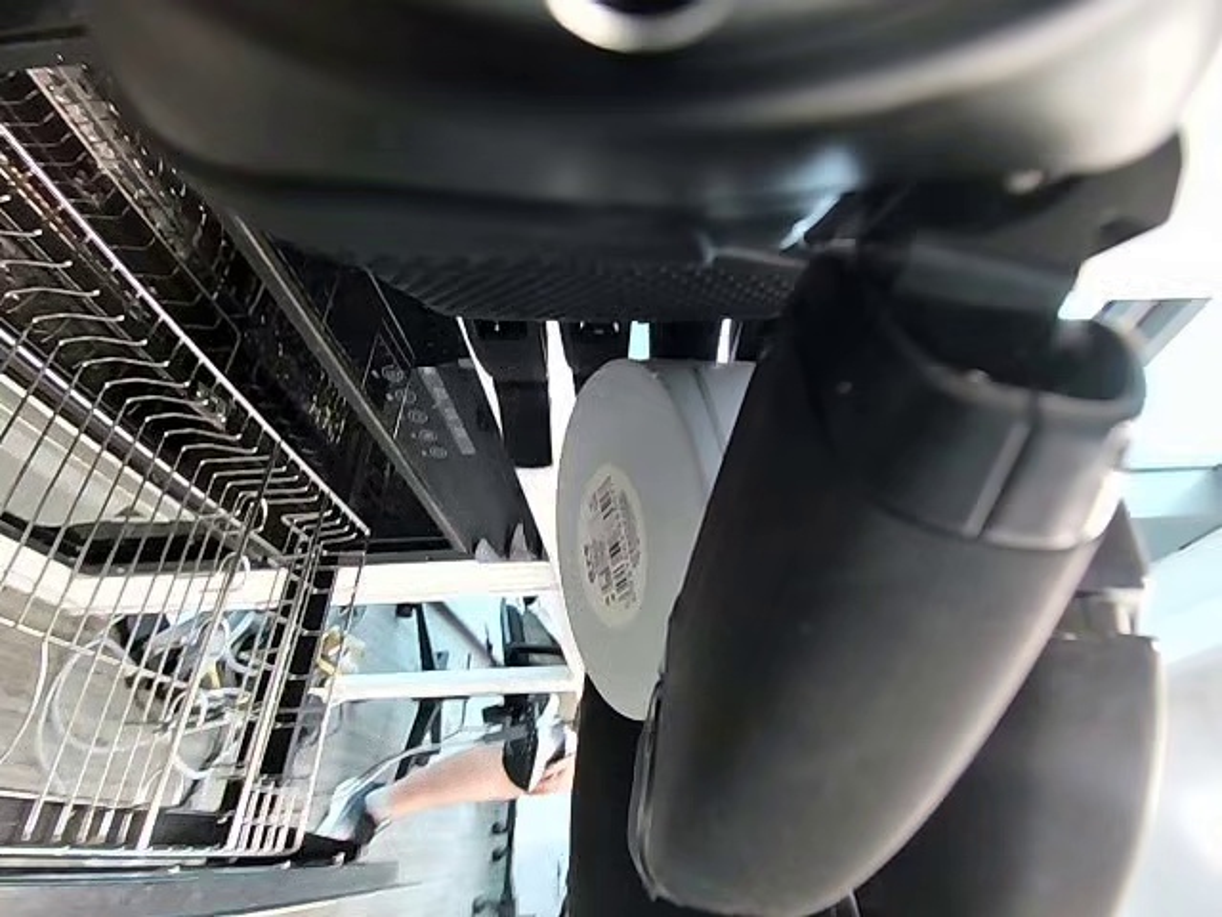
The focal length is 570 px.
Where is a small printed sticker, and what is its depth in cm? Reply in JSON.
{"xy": [608, 520], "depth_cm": 10.9}
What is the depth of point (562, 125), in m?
0.04
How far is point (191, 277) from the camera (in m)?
0.39
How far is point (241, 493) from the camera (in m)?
0.56
